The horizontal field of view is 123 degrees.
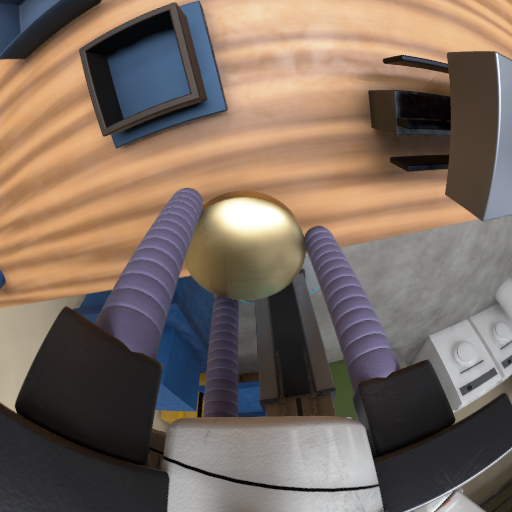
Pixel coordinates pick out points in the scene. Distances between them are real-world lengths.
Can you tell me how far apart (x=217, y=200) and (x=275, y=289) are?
63mm

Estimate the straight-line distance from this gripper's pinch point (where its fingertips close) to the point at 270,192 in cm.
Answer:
17.4

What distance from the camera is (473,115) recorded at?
0.275 ft

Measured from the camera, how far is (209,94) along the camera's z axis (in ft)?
0.67

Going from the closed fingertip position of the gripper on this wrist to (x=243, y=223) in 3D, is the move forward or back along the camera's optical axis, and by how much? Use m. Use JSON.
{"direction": "back", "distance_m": 0.025}

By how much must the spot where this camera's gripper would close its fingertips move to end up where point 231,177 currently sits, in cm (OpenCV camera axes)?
(-2.3, -9.1, 14.1)

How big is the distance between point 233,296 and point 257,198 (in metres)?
0.06

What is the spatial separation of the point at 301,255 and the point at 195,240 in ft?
0.19

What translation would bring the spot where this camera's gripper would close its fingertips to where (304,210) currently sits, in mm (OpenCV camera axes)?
(72, -56, 171)

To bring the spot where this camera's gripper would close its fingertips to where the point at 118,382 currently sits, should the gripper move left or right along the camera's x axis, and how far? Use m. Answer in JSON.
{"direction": "left", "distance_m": 0.018}

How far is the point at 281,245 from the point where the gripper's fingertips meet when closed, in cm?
2.6

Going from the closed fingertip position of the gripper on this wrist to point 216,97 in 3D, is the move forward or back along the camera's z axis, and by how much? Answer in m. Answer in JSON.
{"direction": "forward", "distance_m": 0.067}

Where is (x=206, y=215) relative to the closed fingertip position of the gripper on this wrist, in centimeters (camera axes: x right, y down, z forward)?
(-1.8, -1.5, -2.6)

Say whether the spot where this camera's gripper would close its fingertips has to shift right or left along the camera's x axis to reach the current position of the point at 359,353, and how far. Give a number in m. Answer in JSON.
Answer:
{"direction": "right", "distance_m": 0.039}

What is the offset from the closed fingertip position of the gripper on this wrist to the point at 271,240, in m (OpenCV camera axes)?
(0.015, -0.003, -0.018)

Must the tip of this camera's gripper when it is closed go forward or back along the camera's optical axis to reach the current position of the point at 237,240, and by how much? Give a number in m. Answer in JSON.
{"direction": "back", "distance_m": 0.019}

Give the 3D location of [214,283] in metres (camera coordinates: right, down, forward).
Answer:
(-0.024, 0.016, 0.138)

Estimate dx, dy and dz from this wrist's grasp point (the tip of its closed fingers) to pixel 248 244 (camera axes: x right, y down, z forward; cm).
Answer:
(0.3, -0.1, -1.7)

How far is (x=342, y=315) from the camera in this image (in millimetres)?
80

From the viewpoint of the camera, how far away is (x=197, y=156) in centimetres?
26.3
